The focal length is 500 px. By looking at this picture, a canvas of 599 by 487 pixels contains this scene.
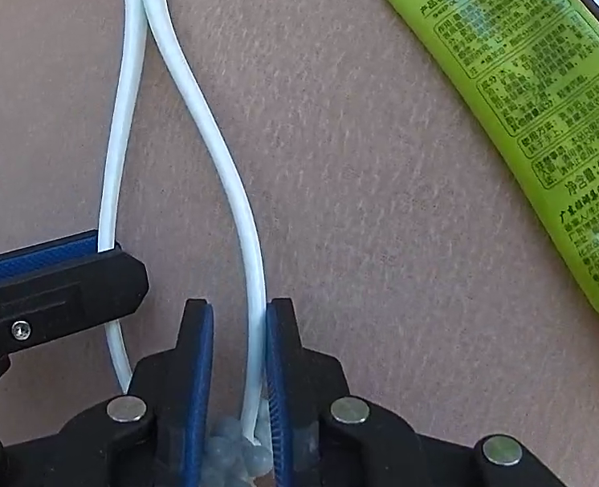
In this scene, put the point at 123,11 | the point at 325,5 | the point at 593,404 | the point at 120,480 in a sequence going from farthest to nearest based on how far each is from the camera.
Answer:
the point at 123,11 > the point at 325,5 > the point at 593,404 > the point at 120,480

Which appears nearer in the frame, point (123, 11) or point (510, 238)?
point (510, 238)

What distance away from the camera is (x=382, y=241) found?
129 millimetres

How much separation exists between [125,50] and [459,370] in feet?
0.460

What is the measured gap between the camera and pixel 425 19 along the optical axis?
12.0cm

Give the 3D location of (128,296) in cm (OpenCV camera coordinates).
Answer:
(-4.6, 1.5, 12.8)

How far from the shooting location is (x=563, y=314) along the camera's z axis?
0.375ft

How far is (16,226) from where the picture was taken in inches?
6.62

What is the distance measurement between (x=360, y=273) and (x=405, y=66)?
0.058 meters

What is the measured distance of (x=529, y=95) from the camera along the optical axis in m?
0.109

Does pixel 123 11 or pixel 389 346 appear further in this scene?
pixel 123 11

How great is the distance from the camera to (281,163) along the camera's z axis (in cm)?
13.9

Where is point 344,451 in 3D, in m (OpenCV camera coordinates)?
(0.008, 0.034, 0.076)

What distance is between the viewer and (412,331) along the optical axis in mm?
126

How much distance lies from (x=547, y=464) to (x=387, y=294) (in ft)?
0.217

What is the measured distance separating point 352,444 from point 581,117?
90 mm

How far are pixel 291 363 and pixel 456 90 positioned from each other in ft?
0.271

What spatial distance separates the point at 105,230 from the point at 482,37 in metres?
0.120

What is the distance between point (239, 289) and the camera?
0.140 meters

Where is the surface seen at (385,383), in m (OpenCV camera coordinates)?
(0.023, 0.037, 0.127)

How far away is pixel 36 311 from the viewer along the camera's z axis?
0.344ft

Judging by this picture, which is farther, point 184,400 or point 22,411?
point 22,411

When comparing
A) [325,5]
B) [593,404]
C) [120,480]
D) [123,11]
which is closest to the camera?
[120,480]
